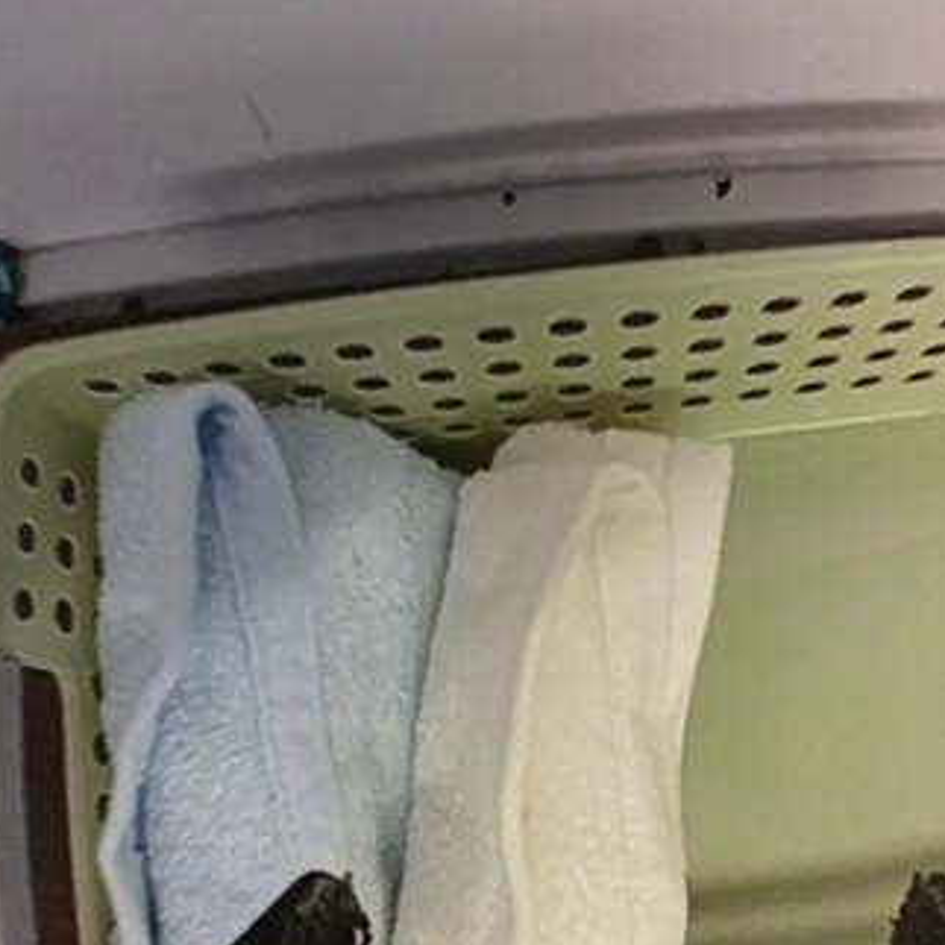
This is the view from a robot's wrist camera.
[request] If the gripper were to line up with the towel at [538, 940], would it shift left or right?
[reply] left
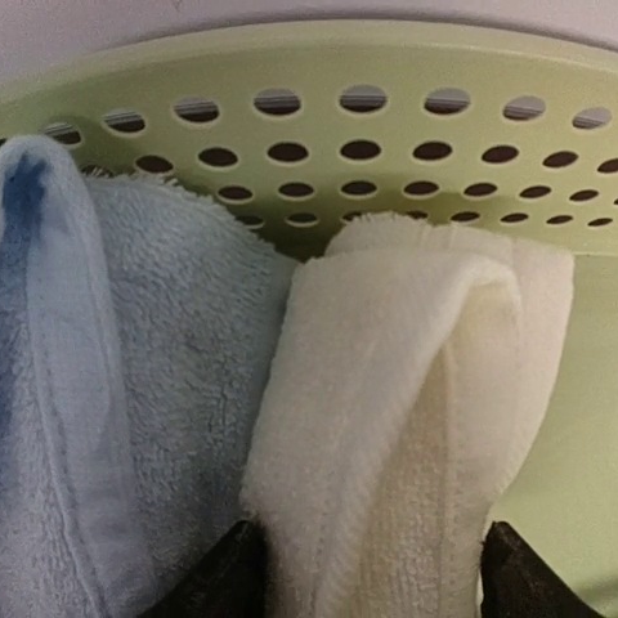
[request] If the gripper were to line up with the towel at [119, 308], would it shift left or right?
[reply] left
